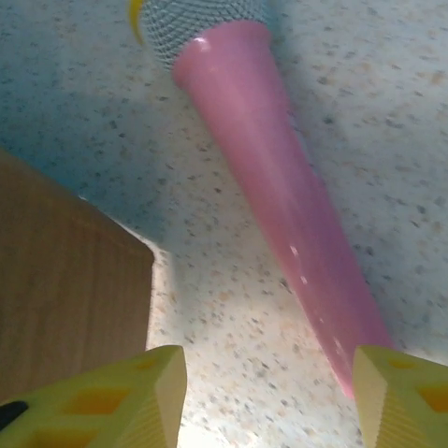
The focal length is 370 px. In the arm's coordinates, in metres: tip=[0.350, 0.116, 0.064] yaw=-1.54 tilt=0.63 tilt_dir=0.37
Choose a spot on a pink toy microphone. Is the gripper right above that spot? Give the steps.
Pink toy microphone: pixel (212, 41)
Going straight down, the gripper lands at: (300, 332)
Error right in the image ≈ -0.020 m
Error up in the image ≈ 0.100 m
Image right, in the arm's axes = (cos(yaw), sin(yaw)) = (cos(-1.54), sin(-1.54)) = (0.031, -1.000)
Image up, in the arm's axes = (-sin(yaw), cos(yaw)) = (1.000, 0.031)
Move = error right · image right + error up · image up = -0.020 · (0.031, -1.000) + 0.100 · (1.000, 0.031) = (0.099, 0.023) m
Target = tip + move = (0.350, 0.116) + (0.099, 0.023) = (0.449, 0.139) m
Distance to move = √(0.099² + 0.023²) = 0.102 m
Lined up (within 0.02 m)? 0.102 ≥ 0.02, so no
